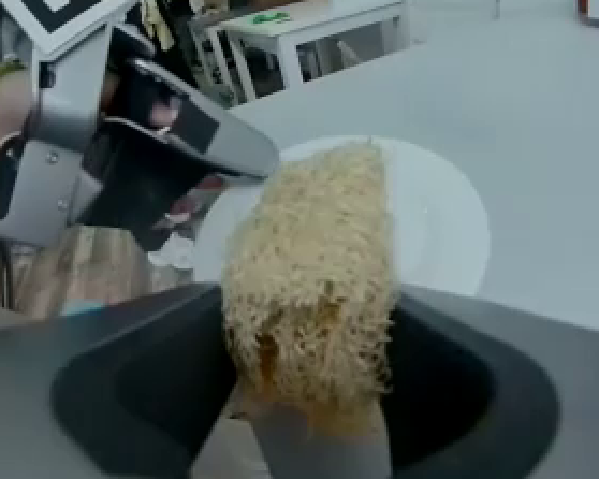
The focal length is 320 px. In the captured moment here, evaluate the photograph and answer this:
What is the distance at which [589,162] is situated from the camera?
0.165 meters

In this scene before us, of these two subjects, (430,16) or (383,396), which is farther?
(430,16)

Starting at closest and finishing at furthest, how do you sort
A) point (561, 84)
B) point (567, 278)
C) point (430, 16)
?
1. point (567, 278)
2. point (561, 84)
3. point (430, 16)

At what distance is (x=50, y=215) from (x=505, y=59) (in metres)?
0.457

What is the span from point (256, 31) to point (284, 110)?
0.824 meters

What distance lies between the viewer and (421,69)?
1.114ft

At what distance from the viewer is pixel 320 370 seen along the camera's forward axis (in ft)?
0.309

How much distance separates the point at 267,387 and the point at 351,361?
0.093 ft

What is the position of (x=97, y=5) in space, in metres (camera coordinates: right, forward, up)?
(-0.091, 0.101, 0.094)

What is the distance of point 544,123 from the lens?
205mm

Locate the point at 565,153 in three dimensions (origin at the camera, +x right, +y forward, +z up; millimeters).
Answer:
(179, 178, 44)

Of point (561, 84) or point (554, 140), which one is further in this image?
point (561, 84)

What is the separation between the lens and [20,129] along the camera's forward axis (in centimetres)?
11.5

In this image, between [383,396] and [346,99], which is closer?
[383,396]

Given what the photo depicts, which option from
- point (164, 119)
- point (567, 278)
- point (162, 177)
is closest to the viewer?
point (567, 278)

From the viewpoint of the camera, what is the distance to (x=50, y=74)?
0.104 metres

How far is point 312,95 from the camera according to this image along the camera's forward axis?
1.133 feet

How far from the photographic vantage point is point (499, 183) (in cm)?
17.8

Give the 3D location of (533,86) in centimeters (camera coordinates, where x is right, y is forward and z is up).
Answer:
(23.0, 24.8, 13.0)

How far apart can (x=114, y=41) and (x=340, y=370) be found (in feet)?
0.523

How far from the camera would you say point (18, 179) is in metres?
0.117

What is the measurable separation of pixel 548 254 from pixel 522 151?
0.092m

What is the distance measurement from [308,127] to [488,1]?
745mm
